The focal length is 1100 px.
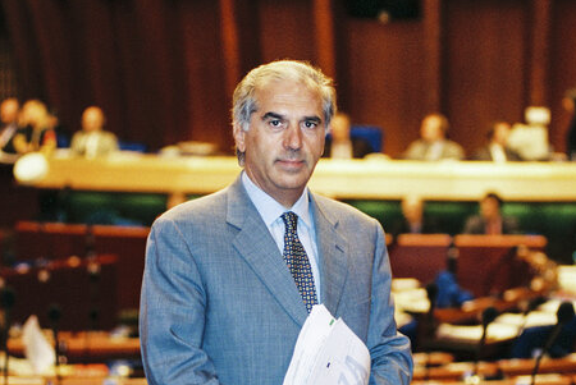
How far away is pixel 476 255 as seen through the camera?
8.56 meters

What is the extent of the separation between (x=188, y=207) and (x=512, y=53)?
40.7ft

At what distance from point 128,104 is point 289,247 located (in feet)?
43.7

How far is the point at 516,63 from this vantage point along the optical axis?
14096 mm

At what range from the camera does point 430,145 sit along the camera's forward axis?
1073 cm

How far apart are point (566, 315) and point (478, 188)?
21.6 feet

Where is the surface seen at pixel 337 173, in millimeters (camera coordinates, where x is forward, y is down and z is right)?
(9917, -173, 446)

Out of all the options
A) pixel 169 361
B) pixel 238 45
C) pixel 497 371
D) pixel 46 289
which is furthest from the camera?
pixel 238 45

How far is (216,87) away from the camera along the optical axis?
14858 mm

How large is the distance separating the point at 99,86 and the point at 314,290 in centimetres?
1354

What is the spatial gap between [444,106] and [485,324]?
10654mm

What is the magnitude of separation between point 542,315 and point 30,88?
11.5m

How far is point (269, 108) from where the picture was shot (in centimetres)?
217

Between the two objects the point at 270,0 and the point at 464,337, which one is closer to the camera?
the point at 464,337

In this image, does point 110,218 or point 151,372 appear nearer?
point 151,372

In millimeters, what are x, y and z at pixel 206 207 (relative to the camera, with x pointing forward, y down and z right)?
(2203, 31, -163)

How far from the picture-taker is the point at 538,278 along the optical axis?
783 cm

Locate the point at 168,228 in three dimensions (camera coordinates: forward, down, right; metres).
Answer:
(2.14, 0.07, -0.23)

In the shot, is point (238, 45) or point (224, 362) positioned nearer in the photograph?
point (224, 362)

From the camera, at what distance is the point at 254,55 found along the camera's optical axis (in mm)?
14488

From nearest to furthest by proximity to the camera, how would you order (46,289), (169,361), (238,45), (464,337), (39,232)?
1. (169,361)
2. (464,337)
3. (46,289)
4. (39,232)
5. (238,45)

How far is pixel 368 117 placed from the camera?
14.7 meters

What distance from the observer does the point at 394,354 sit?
7.58ft
